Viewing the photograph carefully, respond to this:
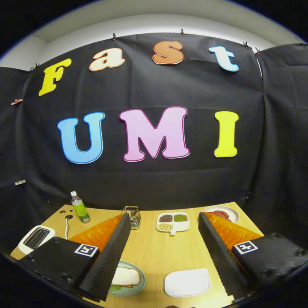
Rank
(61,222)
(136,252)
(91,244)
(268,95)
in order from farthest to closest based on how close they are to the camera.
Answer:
(268,95)
(61,222)
(136,252)
(91,244)

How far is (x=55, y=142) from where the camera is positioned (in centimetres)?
77.0

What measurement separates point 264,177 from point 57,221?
1393 millimetres

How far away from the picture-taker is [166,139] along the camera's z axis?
0.760 metres

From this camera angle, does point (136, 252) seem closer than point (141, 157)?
Yes

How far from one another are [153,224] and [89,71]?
112.3 centimetres

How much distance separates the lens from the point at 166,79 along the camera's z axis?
712 millimetres

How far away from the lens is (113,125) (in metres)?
0.753

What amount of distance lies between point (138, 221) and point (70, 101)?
0.912 metres

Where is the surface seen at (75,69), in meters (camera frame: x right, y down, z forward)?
(-0.563, -0.679, 0.692)

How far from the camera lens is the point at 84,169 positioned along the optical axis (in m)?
0.796

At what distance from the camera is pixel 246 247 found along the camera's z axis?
0.177ft

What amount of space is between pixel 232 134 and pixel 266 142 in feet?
0.939

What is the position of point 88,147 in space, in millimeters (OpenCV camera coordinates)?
(-394, -51, 772)

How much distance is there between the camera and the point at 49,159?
78.9 cm

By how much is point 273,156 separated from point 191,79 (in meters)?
0.783

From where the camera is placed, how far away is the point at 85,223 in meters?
0.623

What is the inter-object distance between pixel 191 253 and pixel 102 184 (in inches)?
25.95

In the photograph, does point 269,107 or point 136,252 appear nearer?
point 136,252

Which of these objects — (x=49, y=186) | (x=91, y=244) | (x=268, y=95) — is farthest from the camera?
(x=49, y=186)

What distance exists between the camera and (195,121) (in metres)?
0.746

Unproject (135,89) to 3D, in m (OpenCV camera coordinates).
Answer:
(-0.110, -0.425, 0.721)

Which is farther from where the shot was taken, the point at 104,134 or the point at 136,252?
the point at 104,134
